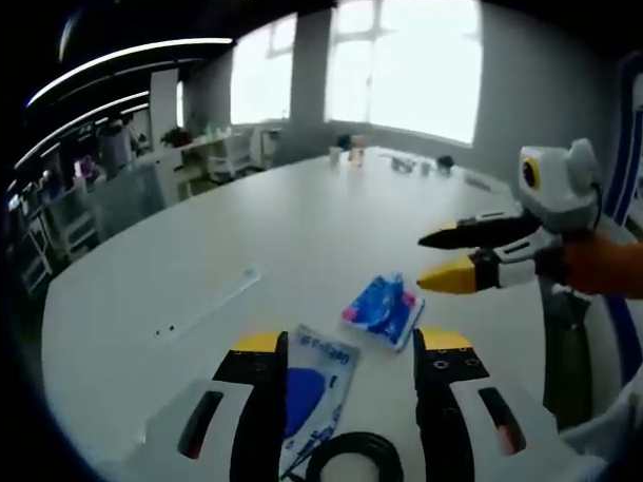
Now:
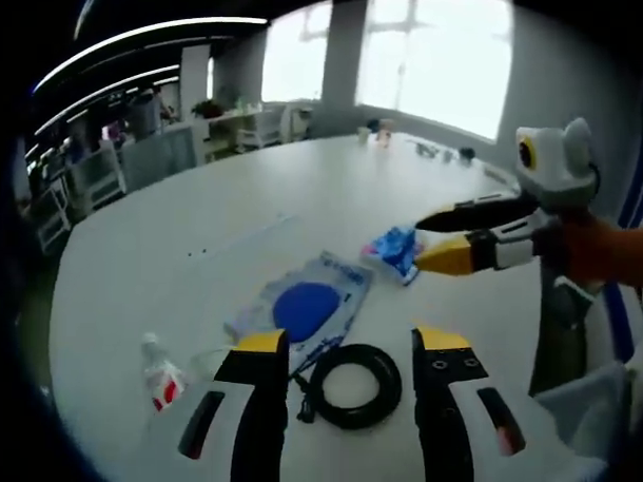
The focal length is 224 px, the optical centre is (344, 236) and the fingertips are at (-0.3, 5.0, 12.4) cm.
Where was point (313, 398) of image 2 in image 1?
out of view
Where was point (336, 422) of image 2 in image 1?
out of view
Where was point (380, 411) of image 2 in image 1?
out of view
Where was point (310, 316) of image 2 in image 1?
[295, 407]
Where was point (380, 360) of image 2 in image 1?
[375, 446]
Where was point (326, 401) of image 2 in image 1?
out of view
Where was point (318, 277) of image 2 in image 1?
[297, 361]
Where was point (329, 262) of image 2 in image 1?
[307, 338]
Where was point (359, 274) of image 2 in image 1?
[343, 352]
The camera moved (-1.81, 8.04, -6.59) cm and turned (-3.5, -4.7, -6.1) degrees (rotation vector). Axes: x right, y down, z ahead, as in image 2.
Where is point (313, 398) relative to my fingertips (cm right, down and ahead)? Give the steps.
Same point in image 1: out of view, so can't triangulate
Depth ≈ 19.8 cm
Right of the camera ≈ -3.4 cm
Down from the camera ≈ 17.7 cm
From the fingertips = (right, down, depth) - fingertips = (-3.4, 17.7, 19.8) - (-0.3, 5.0, 12.4) = (-3.1, 12.7, 7.4) cm
Between the fingers? no
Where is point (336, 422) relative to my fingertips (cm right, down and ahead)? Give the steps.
Same point in image 1: out of view, so can't triangulate
Depth ≈ 17.8 cm
Right of the camera ≈ -0.9 cm
Down from the camera ≈ 19.8 cm
From the fingertips = (right, down, depth) - fingertips = (-0.9, 19.8, 17.8) - (-0.3, 5.0, 12.4) = (-0.6, 14.8, 5.4) cm
Between the fingers? no
